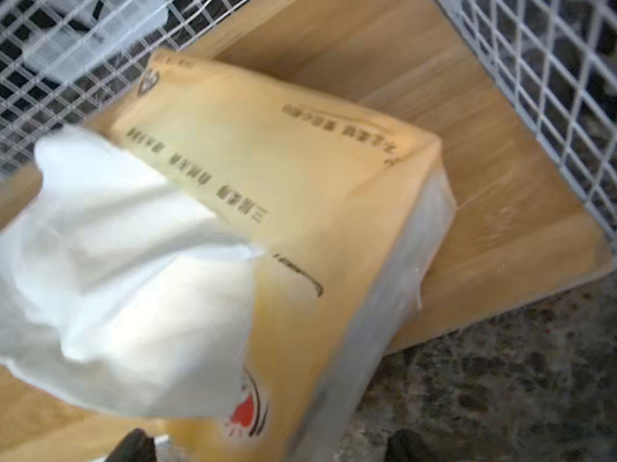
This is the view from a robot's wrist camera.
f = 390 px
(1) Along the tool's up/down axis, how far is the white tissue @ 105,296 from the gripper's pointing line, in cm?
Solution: up by 2.0
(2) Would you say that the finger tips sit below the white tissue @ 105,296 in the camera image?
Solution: yes
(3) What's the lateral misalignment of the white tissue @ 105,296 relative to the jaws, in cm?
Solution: left by 4.6
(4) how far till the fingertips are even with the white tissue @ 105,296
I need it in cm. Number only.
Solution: 2.8
